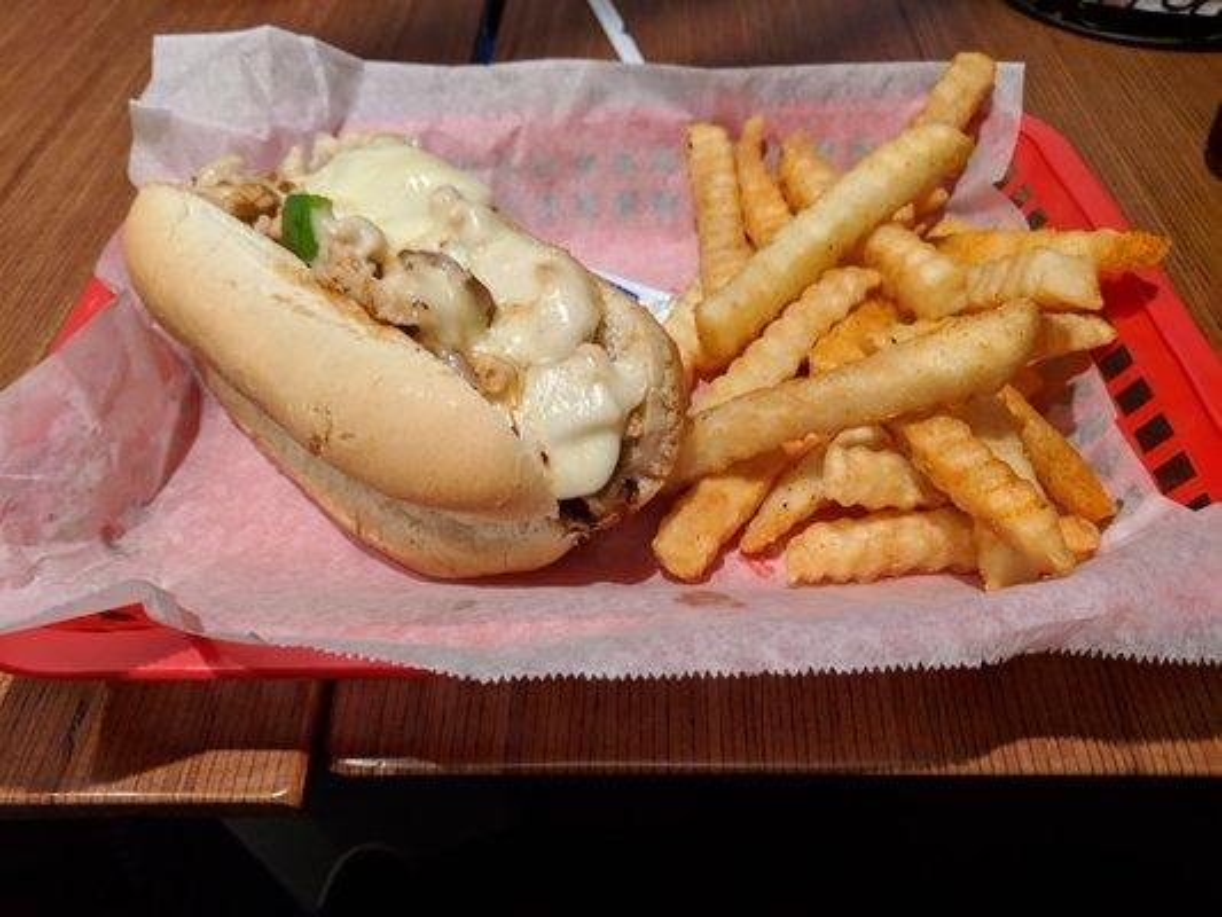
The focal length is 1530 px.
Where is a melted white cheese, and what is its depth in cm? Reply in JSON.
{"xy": [523, 303], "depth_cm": 39.0}
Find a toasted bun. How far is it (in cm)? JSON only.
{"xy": [381, 402], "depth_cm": 38.2}
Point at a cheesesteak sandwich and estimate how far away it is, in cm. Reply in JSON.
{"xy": [413, 351], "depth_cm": 38.4}
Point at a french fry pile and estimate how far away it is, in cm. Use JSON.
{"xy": [879, 361], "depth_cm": 37.3}
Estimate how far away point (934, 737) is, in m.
0.35
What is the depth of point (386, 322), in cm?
39.2
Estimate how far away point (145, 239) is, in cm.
43.5
